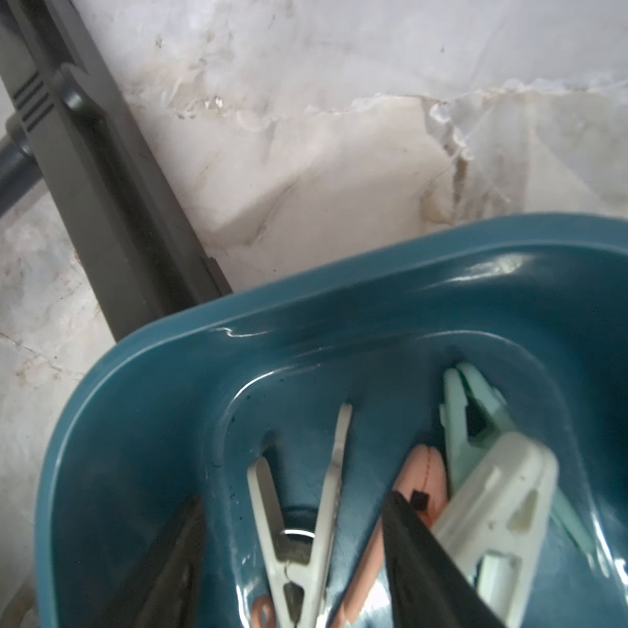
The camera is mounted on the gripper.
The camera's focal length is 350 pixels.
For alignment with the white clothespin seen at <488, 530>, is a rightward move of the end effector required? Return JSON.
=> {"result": true}
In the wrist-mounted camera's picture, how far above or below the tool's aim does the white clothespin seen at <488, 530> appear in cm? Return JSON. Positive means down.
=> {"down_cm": 0.3}
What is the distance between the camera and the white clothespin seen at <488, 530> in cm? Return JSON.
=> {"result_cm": 9.4}
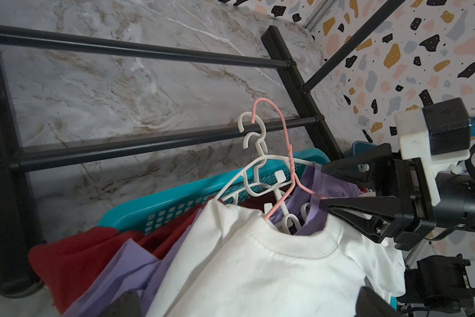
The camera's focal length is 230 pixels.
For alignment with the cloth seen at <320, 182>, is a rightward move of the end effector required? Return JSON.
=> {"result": true}
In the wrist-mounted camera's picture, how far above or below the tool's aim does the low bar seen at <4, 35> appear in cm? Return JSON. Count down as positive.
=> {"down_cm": -10.3}
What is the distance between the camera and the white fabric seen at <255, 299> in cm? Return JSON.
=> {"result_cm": 18.4}
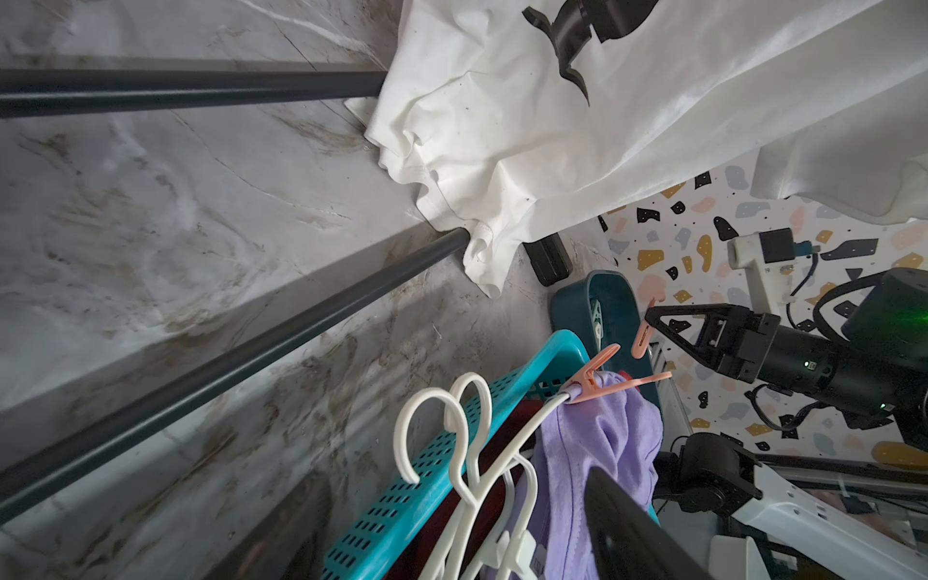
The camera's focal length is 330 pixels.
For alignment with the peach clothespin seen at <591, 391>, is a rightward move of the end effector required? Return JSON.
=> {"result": true}
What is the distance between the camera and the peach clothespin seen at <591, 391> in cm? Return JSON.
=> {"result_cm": 23.9}
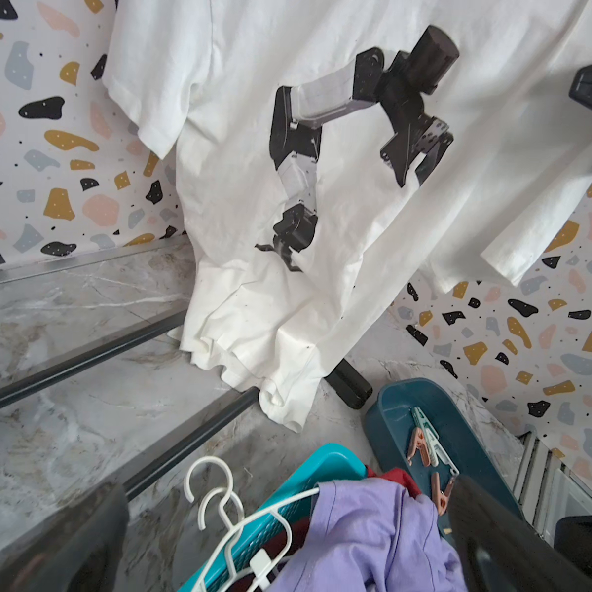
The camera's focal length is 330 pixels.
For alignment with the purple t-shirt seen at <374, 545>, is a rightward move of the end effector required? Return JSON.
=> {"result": true}
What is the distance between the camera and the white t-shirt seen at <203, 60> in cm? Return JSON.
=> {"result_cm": 34.3}
